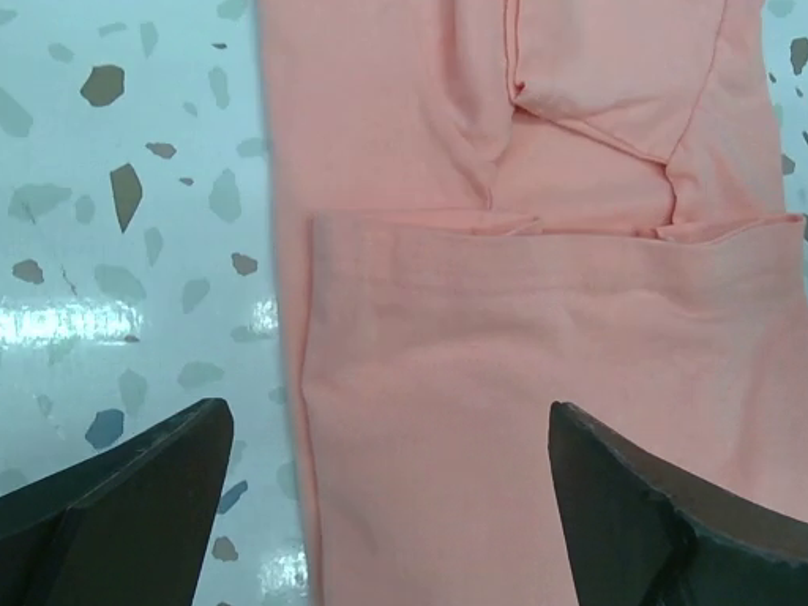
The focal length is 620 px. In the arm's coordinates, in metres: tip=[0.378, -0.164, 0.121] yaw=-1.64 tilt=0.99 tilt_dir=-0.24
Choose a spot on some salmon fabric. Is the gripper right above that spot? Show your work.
Salmon fabric: pixel (526, 142)
Going straight down, the gripper lands at: (330, 403)
Gap right in the picture ≈ 0.091 m
Gap up in the picture ≈ 0.124 m
Picture right, in the arm's axes = (cos(yaw), sin(yaw)) = (cos(-1.64), sin(-1.64)) = (-0.069, -0.998)
Picture up, in the arm's axes = (-sin(yaw), cos(yaw)) = (0.998, -0.069)
Move = gap right · picture right + gap up · picture up = 0.091 · (-0.069, -0.998) + 0.124 · (0.998, -0.069) = (0.117, -0.099) m
Goal = tip + move = (0.378, -0.164) + (0.117, -0.099) = (0.495, -0.263) m
Distance to move = √(0.117² + (-0.099)²) = 0.153 m
Lined up (within 0.02 m)? 0.153 ≥ 0.02, so no
